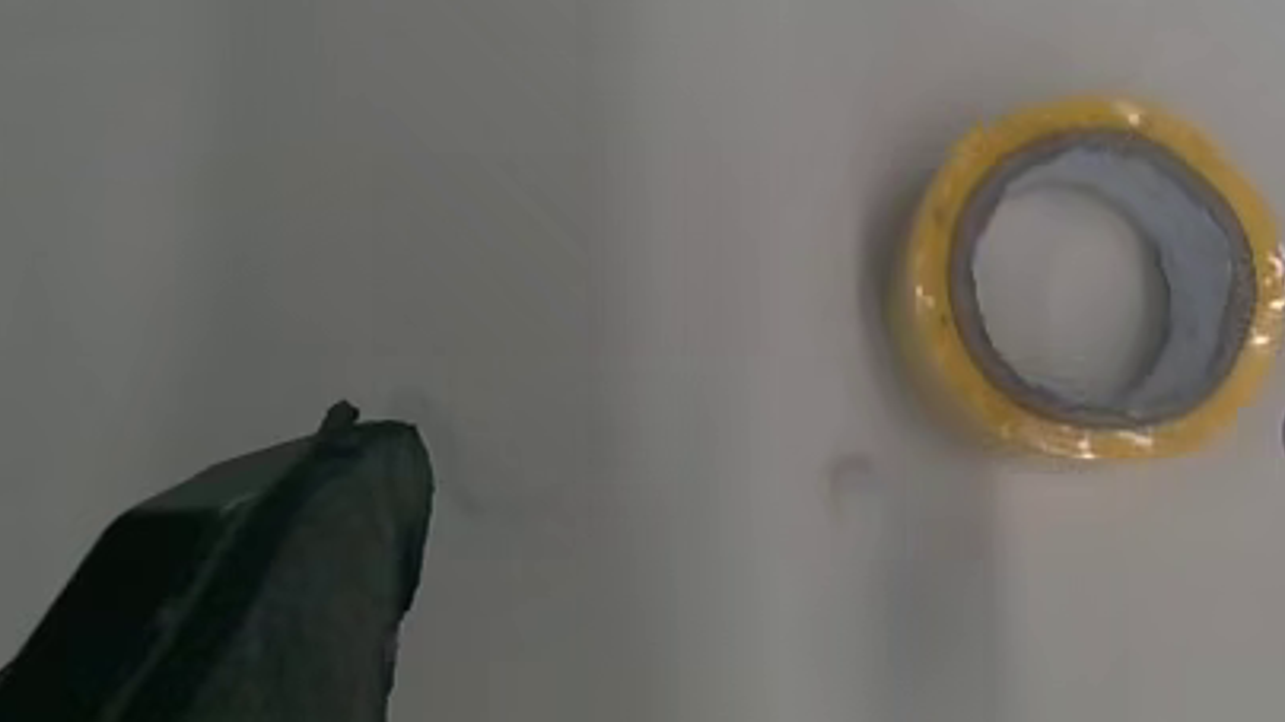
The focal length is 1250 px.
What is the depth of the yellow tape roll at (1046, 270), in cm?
15.1
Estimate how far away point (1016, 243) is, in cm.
15.4
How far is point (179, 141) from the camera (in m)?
0.145
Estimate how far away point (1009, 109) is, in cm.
15.6
